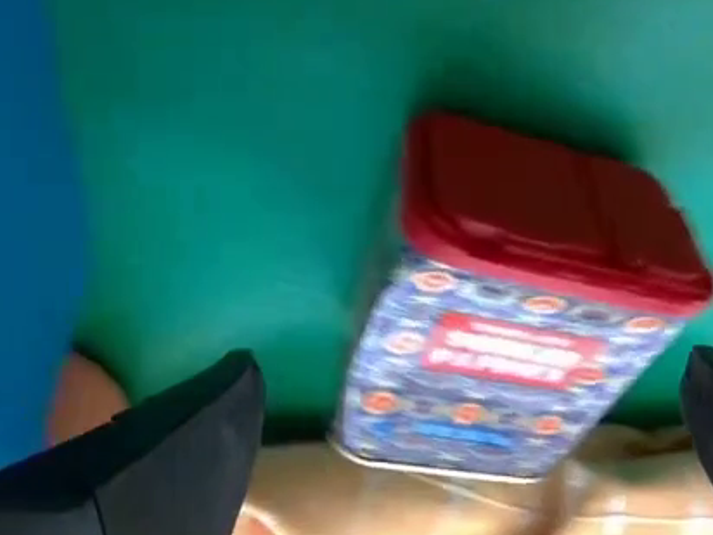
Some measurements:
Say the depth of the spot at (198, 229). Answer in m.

0.16 m

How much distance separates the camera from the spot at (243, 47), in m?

0.13 m

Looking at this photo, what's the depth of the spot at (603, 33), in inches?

5 in

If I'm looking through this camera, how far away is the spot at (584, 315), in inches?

4 in

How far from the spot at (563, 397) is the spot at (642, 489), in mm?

104 mm

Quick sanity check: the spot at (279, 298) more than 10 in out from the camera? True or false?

false

